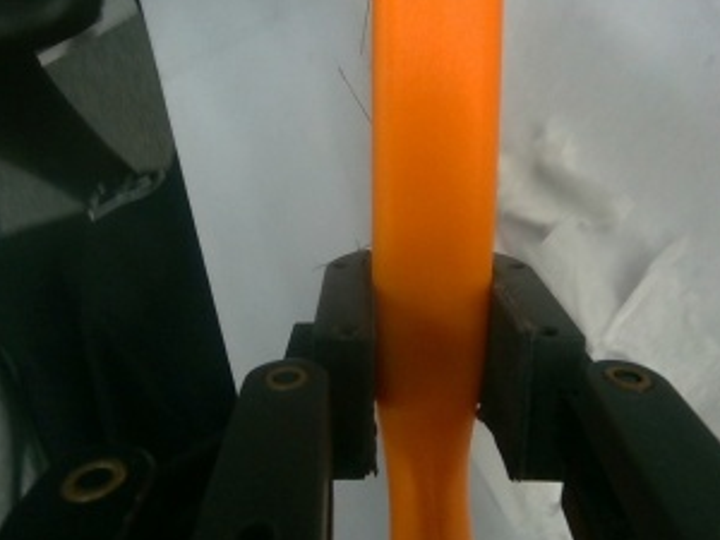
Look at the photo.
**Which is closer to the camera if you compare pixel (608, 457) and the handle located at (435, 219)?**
Looks like pixel (608, 457).

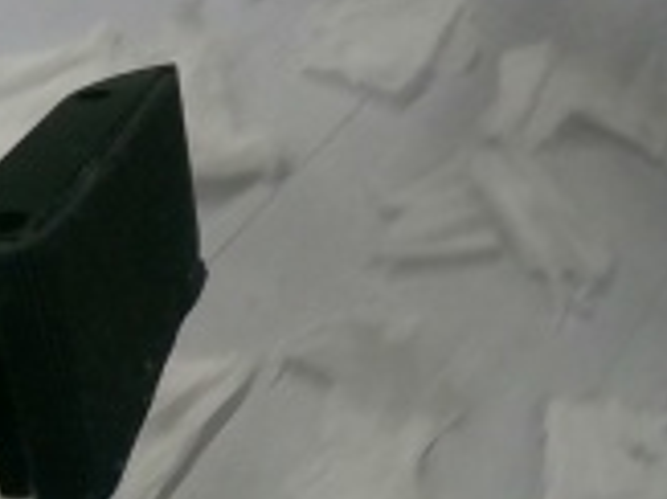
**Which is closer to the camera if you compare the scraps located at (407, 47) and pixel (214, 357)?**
Looks like pixel (214, 357).

